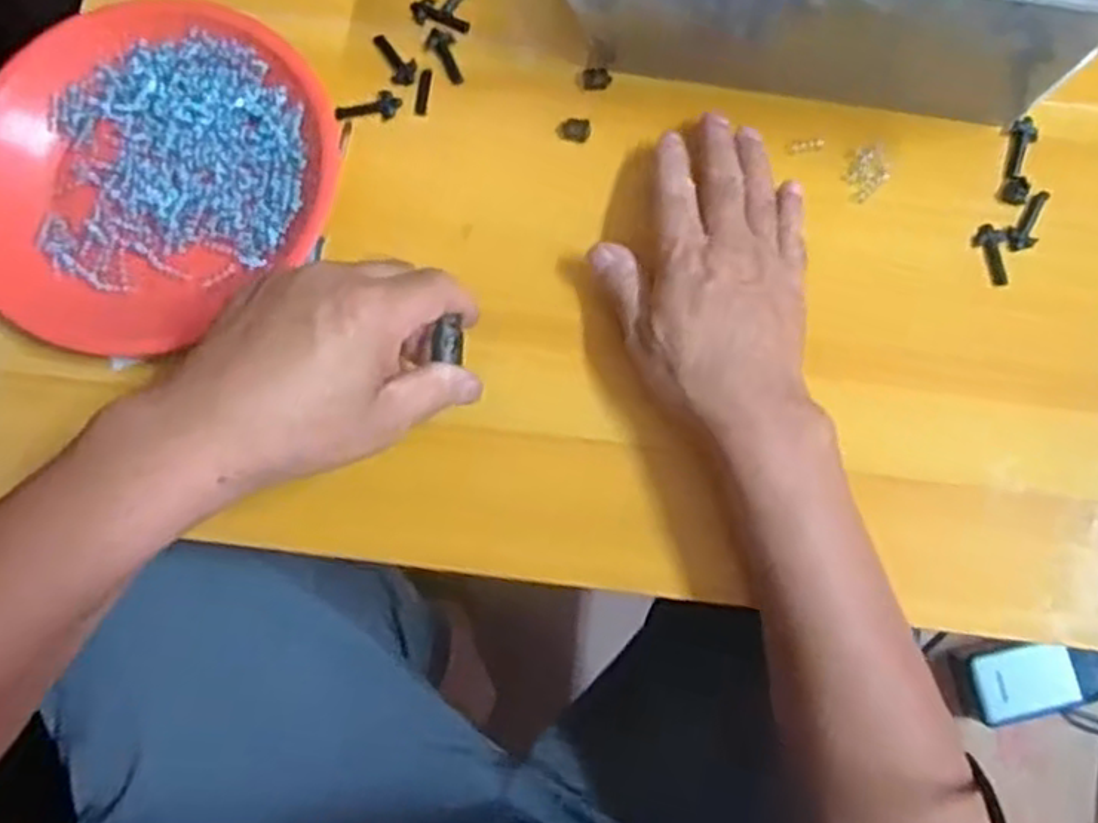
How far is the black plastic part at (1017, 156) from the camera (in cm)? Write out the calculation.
Endpoints: (1029, 116), (1013, 206)
True size ≈ 5.1 cm
Apparent size = sqrt((1029 - 1013)^2 + (206 - 116)^2) = 91 px
Focal length ≈ 940 px
Distance from the camera = focal length * true size / apparent size = 940 * 5.1 / 91 = 52.7 cm
